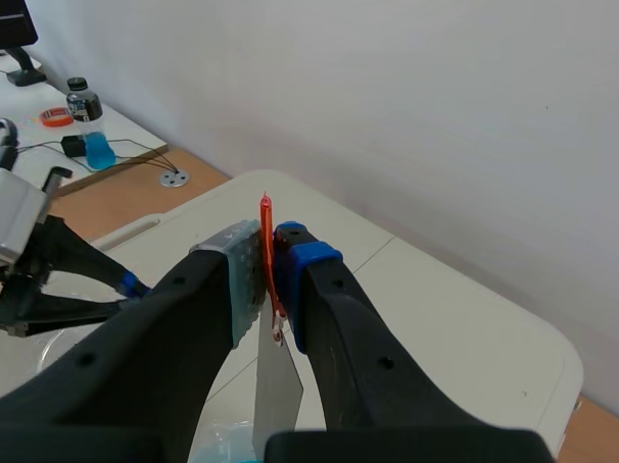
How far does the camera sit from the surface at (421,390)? 6 centimetres
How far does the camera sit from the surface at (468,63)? 54 centimetres
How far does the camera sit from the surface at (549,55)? 48 centimetres
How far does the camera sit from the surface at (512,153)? 56 centimetres
